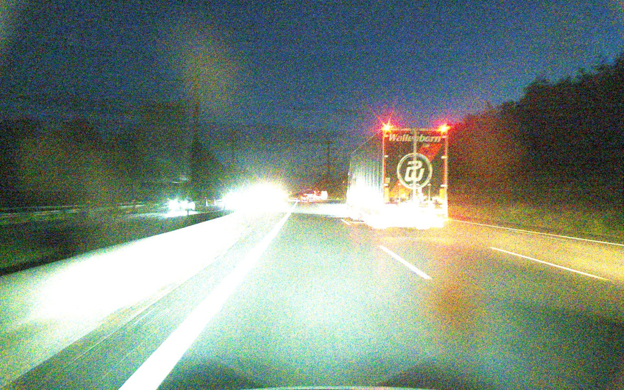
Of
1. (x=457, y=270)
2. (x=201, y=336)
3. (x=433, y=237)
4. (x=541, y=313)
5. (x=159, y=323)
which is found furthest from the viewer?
(x=433, y=237)

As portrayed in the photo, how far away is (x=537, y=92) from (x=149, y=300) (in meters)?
46.2

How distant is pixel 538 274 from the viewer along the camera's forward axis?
35.3ft

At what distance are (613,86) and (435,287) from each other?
34.0 m

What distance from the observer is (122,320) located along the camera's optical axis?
20.6 feet

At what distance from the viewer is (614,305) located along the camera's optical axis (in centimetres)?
771

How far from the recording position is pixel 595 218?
24.5 m

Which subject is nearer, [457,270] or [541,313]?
[541,313]

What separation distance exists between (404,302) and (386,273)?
2.82 meters

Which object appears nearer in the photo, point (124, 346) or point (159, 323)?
point (124, 346)

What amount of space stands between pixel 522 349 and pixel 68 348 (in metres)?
4.53

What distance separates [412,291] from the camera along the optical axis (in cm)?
855

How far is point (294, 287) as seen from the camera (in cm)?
886

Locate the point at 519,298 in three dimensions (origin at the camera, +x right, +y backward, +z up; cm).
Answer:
(315, -816, -158)

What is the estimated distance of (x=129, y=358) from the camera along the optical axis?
480 centimetres

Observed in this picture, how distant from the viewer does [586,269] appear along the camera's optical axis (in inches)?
456

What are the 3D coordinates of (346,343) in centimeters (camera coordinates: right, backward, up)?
(31, -555, -153)

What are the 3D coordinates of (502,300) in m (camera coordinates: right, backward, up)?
(2.81, -7.95, -1.57)

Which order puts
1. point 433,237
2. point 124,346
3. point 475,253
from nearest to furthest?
point 124,346 → point 475,253 → point 433,237

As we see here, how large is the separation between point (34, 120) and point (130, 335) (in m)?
68.3

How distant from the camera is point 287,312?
6894 mm

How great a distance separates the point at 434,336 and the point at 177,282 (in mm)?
5079

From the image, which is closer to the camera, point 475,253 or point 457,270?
point 457,270
